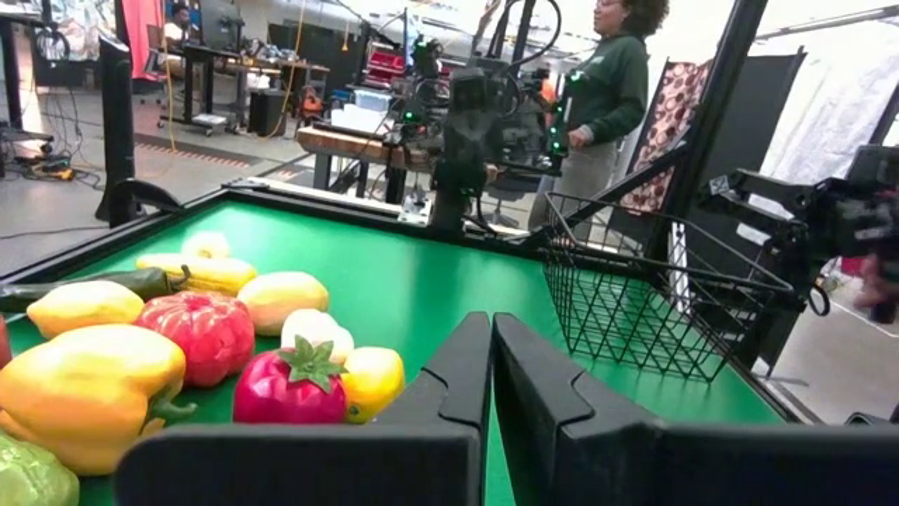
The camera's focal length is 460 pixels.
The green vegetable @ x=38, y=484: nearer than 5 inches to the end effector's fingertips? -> no
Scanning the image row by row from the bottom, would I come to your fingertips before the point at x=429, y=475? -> No.
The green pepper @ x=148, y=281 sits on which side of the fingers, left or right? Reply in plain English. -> Left!
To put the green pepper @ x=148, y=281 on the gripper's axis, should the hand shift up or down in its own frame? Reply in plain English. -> To aim directly at the green pepper @ x=148, y=281, the end effector must shift, in its own frame, down.
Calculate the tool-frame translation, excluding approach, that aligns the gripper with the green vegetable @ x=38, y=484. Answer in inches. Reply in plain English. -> Move the gripper 7.8 inches left and 4.4 inches down.
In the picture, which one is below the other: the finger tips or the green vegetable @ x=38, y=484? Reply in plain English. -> The green vegetable @ x=38, y=484 appears below the finger tips in the picture.
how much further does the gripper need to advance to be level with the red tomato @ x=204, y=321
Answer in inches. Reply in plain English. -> 7.6 inches.
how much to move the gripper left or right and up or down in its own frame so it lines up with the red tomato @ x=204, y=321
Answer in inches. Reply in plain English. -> The sideways and vertical offset from the gripper's axis to the red tomato @ x=204, y=321 is 7.5 inches left and 3.9 inches down.
